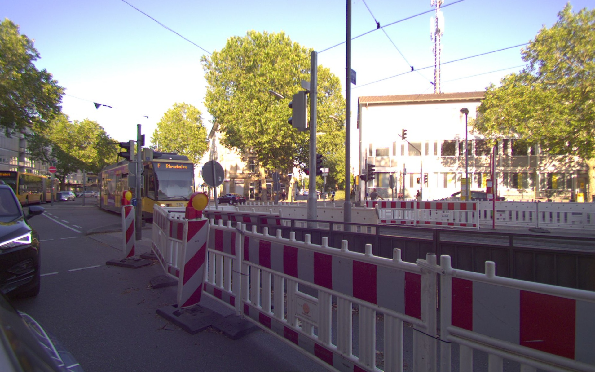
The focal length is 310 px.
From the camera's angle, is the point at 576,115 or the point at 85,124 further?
the point at 85,124

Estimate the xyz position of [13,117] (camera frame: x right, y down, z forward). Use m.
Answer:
(-31.48, -7.43, 34.85)

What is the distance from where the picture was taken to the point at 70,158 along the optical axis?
60417 mm

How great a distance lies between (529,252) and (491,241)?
2084 millimetres

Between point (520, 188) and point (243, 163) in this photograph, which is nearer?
point (520, 188)

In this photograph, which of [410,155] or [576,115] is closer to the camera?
[576,115]

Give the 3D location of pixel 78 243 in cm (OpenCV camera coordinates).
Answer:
(-605, 161, 873)

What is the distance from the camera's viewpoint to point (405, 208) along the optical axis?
1206 centimetres

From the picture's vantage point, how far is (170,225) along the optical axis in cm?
485

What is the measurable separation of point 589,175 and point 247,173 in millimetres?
43976

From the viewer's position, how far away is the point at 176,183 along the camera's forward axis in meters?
16.5

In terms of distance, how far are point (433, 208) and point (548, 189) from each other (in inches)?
1287

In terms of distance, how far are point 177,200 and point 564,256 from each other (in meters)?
14.2

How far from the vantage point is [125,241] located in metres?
8.87

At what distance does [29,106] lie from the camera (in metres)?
33.9

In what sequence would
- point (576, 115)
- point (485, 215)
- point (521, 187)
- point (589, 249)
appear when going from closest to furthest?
point (589, 249) → point (485, 215) → point (576, 115) → point (521, 187)

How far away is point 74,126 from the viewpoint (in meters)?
64.0

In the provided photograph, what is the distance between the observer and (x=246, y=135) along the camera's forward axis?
38.7 meters

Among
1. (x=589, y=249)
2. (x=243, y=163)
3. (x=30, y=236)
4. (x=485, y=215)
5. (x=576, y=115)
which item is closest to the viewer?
(x=30, y=236)

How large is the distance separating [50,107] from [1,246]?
40.2 meters

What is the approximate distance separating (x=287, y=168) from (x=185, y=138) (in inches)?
806

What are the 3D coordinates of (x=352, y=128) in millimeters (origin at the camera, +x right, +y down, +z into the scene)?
(880, -805, 4567)

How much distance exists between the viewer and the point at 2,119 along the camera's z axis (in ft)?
126
